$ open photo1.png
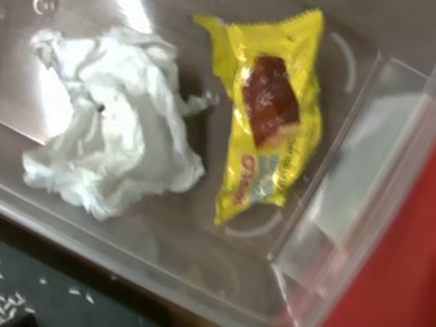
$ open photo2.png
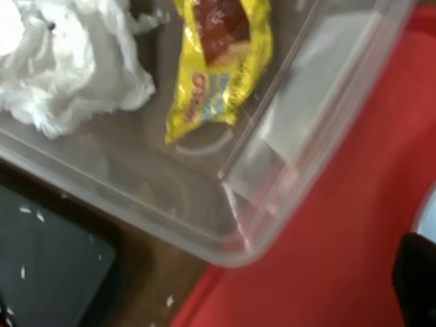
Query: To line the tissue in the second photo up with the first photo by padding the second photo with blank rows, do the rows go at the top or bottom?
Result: Top
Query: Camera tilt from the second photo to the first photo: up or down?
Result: Up
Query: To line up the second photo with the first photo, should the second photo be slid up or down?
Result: Down
